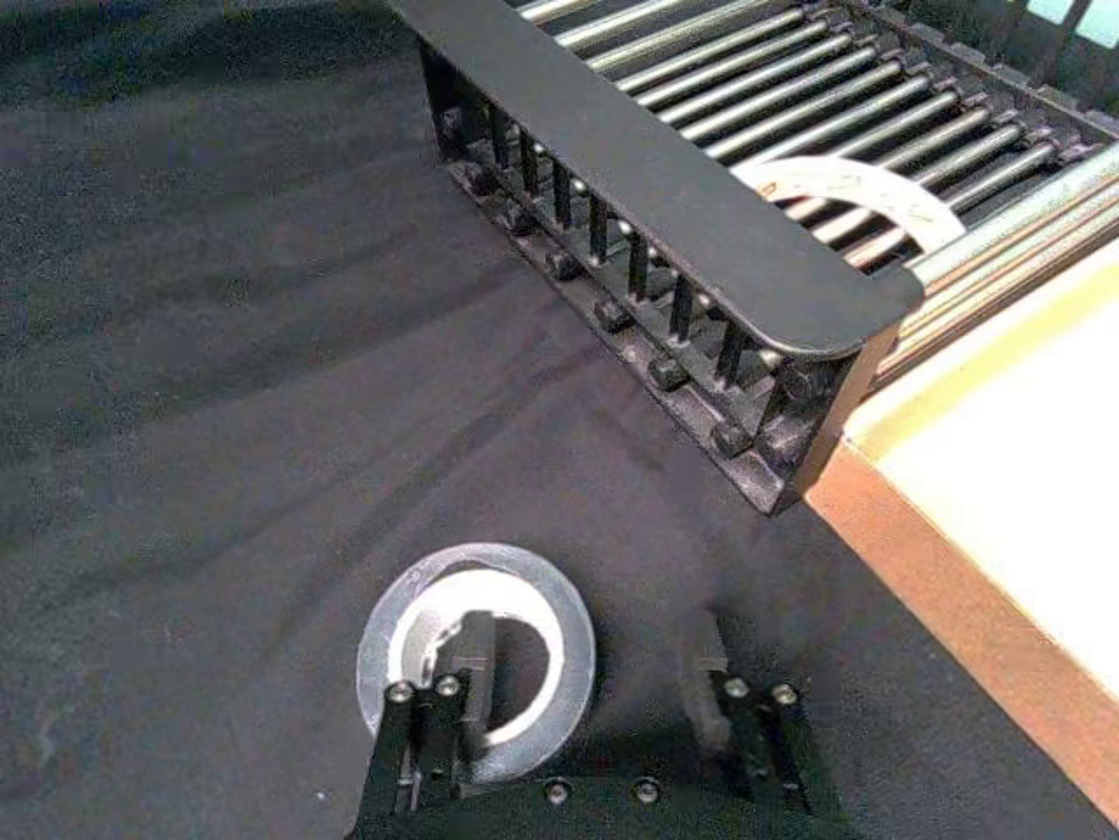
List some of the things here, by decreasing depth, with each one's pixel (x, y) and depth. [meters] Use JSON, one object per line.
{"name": "white ring", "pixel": [927, 219], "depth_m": 0.250}
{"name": "white ring", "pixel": [436, 615], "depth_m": 0.188}
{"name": "gray tape roll", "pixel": [403, 636], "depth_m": 0.181}
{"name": "black metal roller rack", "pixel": [754, 333], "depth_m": 0.140}

